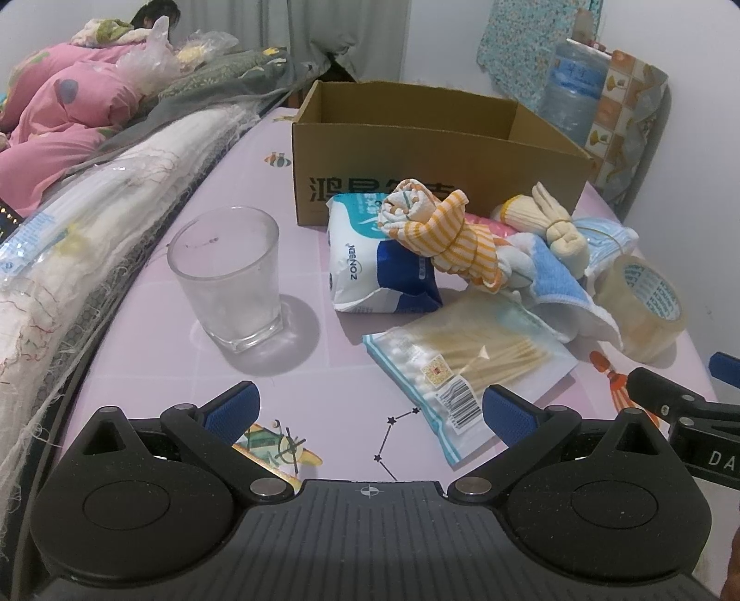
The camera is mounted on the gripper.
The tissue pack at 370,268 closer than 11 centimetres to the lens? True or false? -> False.
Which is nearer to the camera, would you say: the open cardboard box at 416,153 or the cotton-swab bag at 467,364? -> cotton-swab bag
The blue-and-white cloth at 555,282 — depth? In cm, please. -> 22.7
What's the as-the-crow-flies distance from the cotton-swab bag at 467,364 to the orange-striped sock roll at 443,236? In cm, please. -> 8.8
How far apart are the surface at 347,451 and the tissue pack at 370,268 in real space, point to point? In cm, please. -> 11.8
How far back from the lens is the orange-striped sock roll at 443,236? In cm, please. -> 19.7
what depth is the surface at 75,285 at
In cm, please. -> 19.9
